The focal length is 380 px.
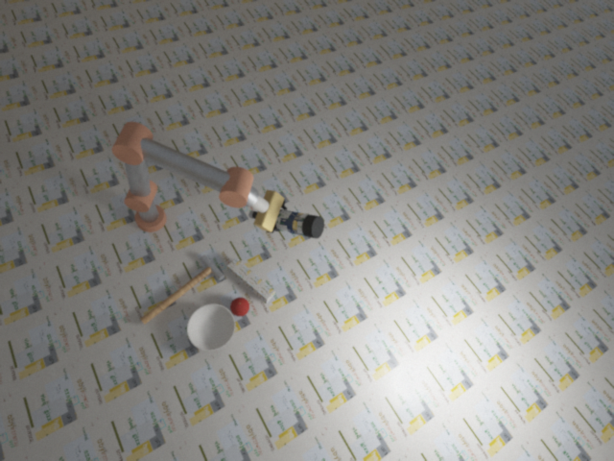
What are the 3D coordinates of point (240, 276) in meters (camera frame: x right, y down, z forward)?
(-0.241, 0.165, 1.377)

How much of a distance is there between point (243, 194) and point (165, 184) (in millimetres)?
629

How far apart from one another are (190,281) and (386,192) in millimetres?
917

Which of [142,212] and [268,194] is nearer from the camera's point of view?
[268,194]

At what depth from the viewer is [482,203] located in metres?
1.75

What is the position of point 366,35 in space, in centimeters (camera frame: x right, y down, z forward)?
(35.9, -116.8, 227.6)

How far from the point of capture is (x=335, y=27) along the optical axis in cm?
227.1

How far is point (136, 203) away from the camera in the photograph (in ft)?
4.25

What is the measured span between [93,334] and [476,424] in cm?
130.4

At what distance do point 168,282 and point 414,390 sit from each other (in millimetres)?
941

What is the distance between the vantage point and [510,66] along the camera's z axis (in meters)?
2.32

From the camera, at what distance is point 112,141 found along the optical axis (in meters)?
1.64

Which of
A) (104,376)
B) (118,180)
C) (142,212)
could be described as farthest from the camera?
(118,180)

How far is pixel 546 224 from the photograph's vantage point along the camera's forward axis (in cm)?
174.2

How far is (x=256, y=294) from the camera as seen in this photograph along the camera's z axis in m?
1.39

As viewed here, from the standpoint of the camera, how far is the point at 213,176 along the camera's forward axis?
1096 millimetres

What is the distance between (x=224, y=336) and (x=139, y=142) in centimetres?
67.5

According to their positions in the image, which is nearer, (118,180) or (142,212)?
(142,212)

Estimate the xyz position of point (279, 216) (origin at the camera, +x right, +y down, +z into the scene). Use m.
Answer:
(-0.094, -0.048, 1.311)

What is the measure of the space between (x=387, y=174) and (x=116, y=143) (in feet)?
3.75

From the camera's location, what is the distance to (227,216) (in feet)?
5.04

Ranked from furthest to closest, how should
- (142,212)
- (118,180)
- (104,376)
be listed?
(118,180) → (142,212) → (104,376)

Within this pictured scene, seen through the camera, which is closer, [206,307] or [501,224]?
[206,307]
